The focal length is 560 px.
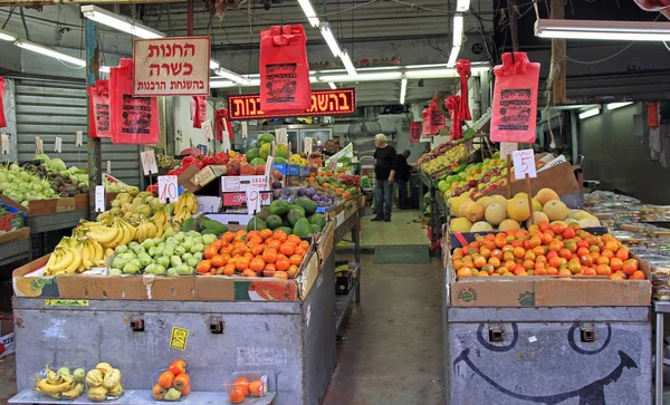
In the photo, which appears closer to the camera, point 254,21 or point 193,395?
point 193,395

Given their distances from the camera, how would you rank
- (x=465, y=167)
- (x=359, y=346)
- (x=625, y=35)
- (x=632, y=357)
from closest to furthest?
(x=632, y=357), (x=625, y=35), (x=359, y=346), (x=465, y=167)

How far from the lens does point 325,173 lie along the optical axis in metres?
8.75

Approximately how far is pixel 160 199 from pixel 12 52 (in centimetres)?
755

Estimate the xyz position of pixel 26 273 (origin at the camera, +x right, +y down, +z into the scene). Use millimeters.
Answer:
(-2144, 496, 3920)

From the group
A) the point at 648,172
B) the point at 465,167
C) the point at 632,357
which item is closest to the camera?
the point at 632,357

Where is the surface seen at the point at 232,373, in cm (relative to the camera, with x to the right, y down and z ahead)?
(-64, 108, 356)

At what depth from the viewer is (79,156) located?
11648mm

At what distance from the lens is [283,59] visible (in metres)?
6.11

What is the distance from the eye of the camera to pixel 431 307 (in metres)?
6.86

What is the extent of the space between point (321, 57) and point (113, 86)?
6967 millimetres

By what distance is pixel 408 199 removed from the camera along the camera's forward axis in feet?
60.0

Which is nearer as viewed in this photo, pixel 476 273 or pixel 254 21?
pixel 476 273

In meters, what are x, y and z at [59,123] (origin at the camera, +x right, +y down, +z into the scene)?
(-5.48, -1.58, 11.24)

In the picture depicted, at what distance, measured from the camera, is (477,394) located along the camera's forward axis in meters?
3.34

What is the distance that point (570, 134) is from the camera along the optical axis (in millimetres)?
15445

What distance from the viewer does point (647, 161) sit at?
11.0 meters

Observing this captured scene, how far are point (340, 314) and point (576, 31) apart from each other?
3388mm

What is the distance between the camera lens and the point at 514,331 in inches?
131

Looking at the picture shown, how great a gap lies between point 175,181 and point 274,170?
161 cm

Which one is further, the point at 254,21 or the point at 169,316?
the point at 254,21

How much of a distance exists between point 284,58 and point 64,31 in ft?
24.0

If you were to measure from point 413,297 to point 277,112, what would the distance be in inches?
116
